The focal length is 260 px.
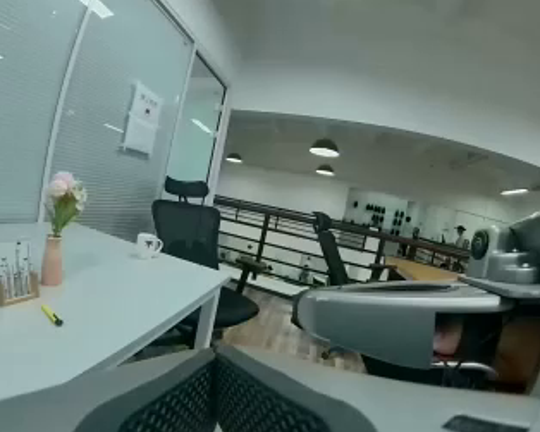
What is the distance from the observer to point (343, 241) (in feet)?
12.42

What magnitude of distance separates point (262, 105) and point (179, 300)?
2.86 m

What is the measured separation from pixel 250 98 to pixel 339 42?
1343mm

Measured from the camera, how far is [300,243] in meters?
3.88

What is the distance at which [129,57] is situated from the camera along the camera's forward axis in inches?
55.25

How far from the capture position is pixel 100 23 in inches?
43.19

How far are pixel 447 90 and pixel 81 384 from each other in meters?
3.74

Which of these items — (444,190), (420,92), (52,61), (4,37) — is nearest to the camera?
(4,37)

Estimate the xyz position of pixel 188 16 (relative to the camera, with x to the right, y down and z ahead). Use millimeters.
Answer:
(-646, -1755, 1853)

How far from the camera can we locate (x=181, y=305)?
654 millimetres

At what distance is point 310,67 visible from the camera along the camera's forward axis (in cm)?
296.4

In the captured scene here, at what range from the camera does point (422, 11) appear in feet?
8.19

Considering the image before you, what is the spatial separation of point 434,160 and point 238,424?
16.705ft

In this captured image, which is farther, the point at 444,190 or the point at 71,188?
the point at 444,190

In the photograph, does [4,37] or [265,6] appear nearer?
[4,37]

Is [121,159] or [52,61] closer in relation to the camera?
[52,61]

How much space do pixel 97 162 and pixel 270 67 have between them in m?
2.53

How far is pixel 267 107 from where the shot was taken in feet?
10.00

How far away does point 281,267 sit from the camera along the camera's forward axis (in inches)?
153.76

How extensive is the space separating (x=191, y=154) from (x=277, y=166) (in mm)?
2272

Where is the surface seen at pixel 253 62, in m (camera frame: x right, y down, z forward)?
(-0.158, -1.982, 3.080)

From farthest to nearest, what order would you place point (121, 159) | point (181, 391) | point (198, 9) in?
point (198, 9)
point (121, 159)
point (181, 391)

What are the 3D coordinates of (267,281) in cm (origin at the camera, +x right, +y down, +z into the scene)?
(-2.4, 93.4, 366.5)
